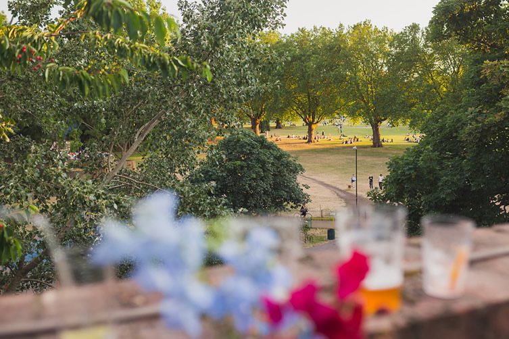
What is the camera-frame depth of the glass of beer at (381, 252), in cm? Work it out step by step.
Edge pixels: (370, 205), (370, 315)
True span across the line of sight ≈ 35.4 cm
Span in pixels = 315 - 205 = 110 px
Focal length ≈ 450 px
Depth = focal length · true span / span in pixels = 450 · 35.4 / 110 = 144.8 cm
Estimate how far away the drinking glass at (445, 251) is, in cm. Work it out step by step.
Edge pixels: (447, 214), (447, 298)
True span across the line of sight ≈ 28.0 cm
Span in pixels = 298 - 214 = 84 px
Depth = focal length · true span / span in pixels = 450 · 28.0 / 84 = 150.0 cm
